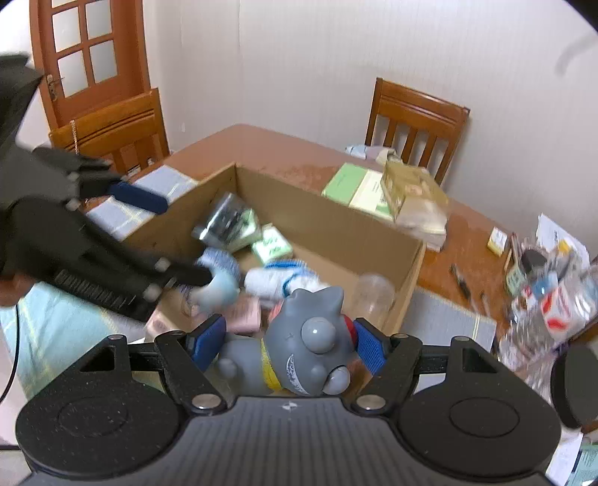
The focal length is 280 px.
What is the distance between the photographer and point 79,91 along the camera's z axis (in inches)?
47.96

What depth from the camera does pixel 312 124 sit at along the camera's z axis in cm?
123.7

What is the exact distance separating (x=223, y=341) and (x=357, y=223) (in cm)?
25.0

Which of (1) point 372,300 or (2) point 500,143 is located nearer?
(1) point 372,300

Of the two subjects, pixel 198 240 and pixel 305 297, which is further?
pixel 198 240

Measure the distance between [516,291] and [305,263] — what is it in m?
0.349

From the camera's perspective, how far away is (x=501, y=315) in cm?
34.4

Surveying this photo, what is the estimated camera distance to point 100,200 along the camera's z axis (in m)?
0.497

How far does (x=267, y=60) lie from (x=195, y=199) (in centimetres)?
117.3

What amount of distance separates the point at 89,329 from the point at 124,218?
233 mm

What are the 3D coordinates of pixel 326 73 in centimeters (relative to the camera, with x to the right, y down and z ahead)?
(16.4, -80.3, 102.7)

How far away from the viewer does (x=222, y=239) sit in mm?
356

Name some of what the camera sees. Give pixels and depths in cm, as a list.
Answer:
- open cardboard box [329,209]: 34.2 cm

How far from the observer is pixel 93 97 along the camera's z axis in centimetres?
134.1

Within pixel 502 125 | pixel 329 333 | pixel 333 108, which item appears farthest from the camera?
pixel 333 108

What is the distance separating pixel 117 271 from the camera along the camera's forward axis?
0.108 meters

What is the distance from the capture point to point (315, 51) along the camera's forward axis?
0.975 meters

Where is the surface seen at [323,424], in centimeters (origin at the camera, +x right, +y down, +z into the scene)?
(0.7, 3.5, 5.0)
